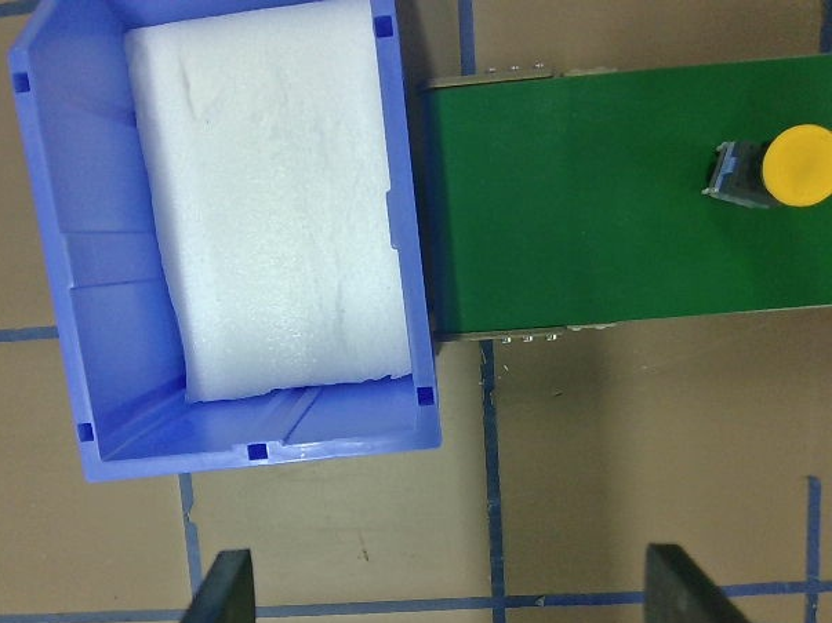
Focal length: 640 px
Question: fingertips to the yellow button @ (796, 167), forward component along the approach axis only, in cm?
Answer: 17.7 cm

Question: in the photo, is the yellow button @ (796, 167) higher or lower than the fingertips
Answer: Higher

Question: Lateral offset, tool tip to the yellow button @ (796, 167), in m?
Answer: Right: 0.193 m

